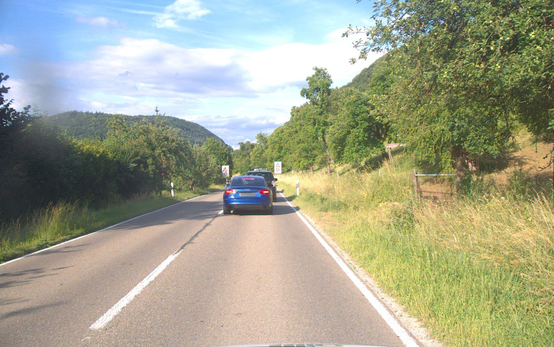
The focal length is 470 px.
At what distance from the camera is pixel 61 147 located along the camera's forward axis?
779 inches

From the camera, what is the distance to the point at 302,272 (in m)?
7.13

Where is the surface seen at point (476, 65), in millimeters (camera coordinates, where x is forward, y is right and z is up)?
(7050, 2952, 1510)

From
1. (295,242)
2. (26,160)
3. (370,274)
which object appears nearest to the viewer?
(370,274)

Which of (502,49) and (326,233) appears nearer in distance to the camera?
(502,49)

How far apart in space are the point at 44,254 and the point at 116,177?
20839 mm

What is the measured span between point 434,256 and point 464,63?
292 cm

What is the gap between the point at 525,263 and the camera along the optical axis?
246 inches

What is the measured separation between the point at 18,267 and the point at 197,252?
304cm

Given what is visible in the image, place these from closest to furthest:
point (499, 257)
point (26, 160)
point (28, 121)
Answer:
1. point (499, 257)
2. point (28, 121)
3. point (26, 160)

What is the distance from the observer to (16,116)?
1391 cm

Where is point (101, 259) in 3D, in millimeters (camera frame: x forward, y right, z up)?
(8424, -3256, -1524)

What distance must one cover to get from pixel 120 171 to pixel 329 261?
2398cm

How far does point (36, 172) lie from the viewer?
732 inches

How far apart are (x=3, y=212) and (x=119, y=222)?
16.7 ft

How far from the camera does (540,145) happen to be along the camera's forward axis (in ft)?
84.4

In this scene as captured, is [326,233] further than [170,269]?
Yes

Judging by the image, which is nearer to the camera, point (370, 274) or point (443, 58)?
point (370, 274)

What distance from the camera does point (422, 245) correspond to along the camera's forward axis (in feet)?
26.1

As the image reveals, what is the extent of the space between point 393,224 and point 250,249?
3705mm

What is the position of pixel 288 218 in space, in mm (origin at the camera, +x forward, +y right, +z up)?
(15763, 225, -1543)

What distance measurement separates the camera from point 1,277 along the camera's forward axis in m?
7.16

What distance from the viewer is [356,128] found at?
36622mm
